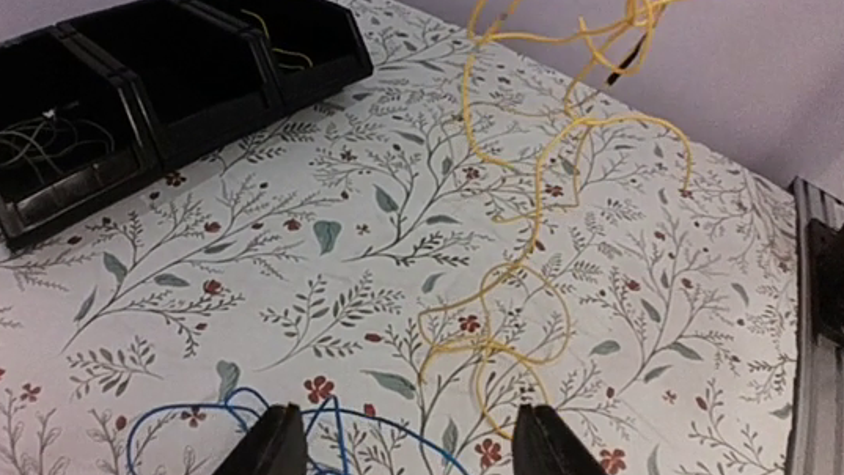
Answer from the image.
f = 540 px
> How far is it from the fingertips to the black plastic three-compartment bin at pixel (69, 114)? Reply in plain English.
Distance is 17.2in.
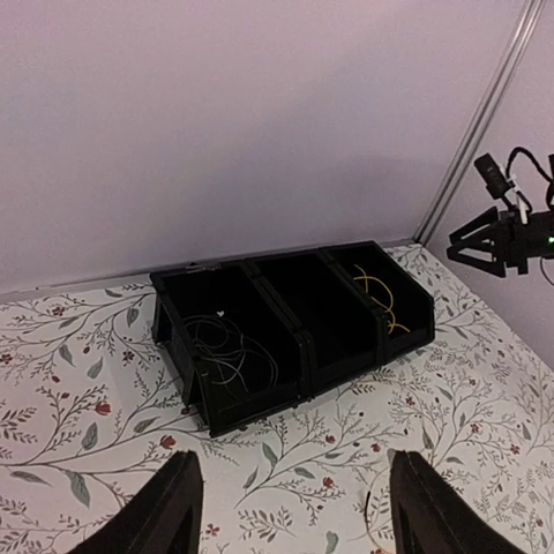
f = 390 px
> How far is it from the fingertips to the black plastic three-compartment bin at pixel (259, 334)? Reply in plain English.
Distance is 14.8in.
